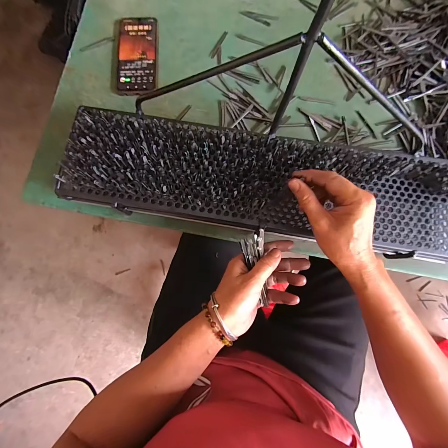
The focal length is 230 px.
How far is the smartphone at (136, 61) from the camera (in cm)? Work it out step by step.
Opposite edges: (138, 17), (136, 95)
Real size across the view ≈ 14.6 cm
Size in pixels = √((138 - 136)² + (95 - 17)²) = 78 px
Distance = focal length × real size / size in pixels = 230 × 14.6 / 78 = 43.1 cm
